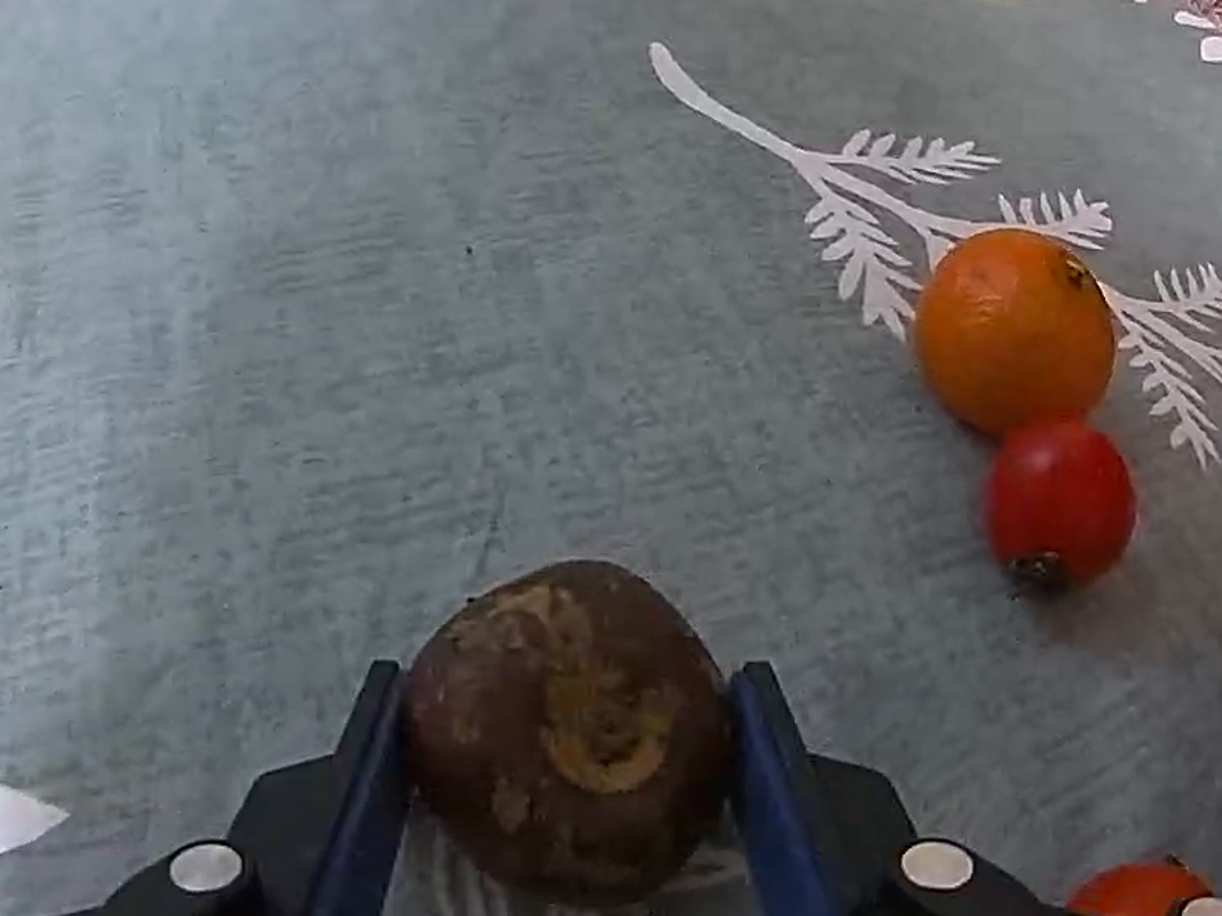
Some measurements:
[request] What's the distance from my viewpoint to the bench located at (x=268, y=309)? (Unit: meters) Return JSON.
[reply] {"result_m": 0.179}
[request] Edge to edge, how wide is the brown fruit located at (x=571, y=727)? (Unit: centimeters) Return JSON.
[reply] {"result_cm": 3.8}
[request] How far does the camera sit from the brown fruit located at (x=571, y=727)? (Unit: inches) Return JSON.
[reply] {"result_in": 4.1}
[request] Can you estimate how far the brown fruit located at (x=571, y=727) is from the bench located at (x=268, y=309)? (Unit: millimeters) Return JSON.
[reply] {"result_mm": 113}
